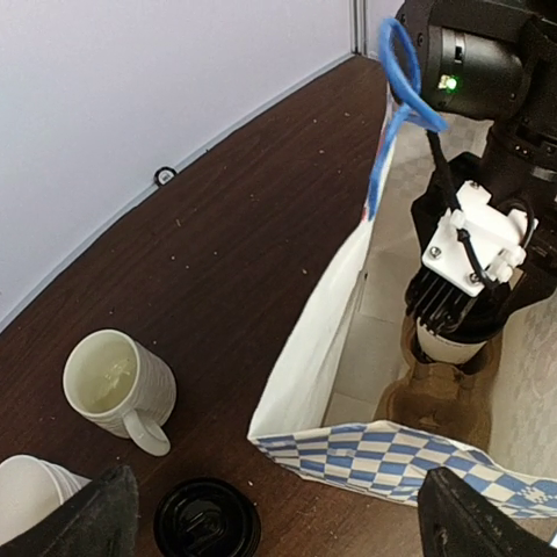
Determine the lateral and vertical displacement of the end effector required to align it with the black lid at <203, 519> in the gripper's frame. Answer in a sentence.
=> Aligning the claw with the black lid at <203, 519> in the tool frame takes 6.6 cm to the left and 22.5 cm down.
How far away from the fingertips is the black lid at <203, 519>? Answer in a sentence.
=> The black lid at <203, 519> lies roughly 26.7 cm from the fingertips.
